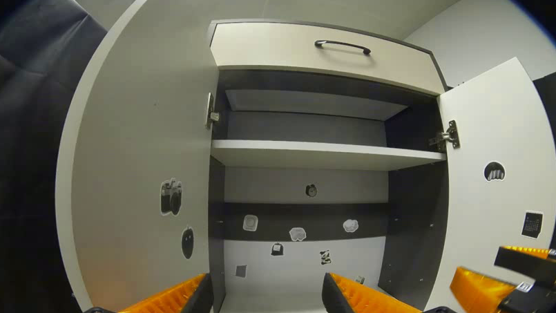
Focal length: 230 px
Question: Which would the camera see as farther away: point x=103, y=76 or point x=406, y=280?
Answer: point x=406, y=280

Question: Work out how far point x=160, y=288 is from the camera's viewpoint. Give it in cm. A rough figure will do. Say it as you would aloud.
Answer: fourteen centimetres

Question: depth of point x=228, y=250
Give it in cm. A rough figure will do. Say it as you would aloud.
Answer: fifty-four centimetres

Question: How far does point x=445, y=194 lie from the point of view of this shot in cm? A rough figure will do. Say it as you would aloud.
Answer: thirty-four centimetres

Question: Estimate how far from the lens point x=210, y=232 is. Give it in cm. A rough figure will do. Say it as you would aloud.
Answer: thirty-nine centimetres

Question: depth from camera for point x=199, y=55
Give it in cm. A rough figure will do. Say it as you would aloud.
Answer: twenty-six centimetres

